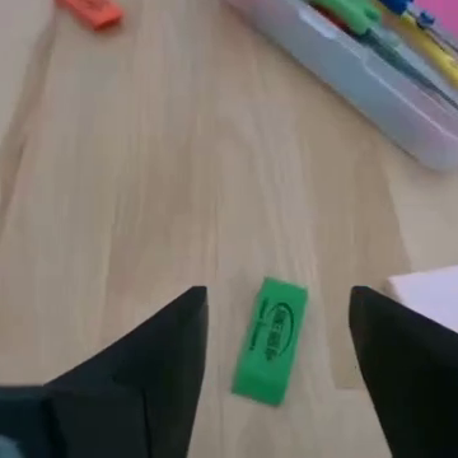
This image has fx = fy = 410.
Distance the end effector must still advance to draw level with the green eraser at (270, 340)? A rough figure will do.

roughly 0.04 m

